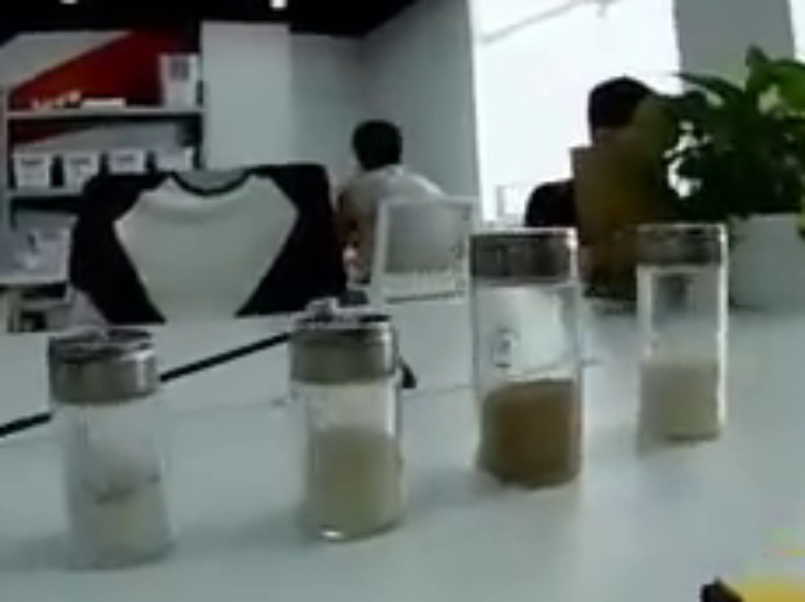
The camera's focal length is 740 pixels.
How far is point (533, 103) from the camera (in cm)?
390.0
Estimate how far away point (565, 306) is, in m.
0.331
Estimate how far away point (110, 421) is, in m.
0.257
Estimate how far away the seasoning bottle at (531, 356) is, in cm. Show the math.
Real size ~ 5.0 cm
Edge pixels: (473, 359), (578, 355)
Size in pixels = sqrt((578 - 473)**2 + (359 - 355)**2) = 105 px
Depth = focal length * real size / size in pixels = 740 * 5.0 / 105 = 35.2 cm
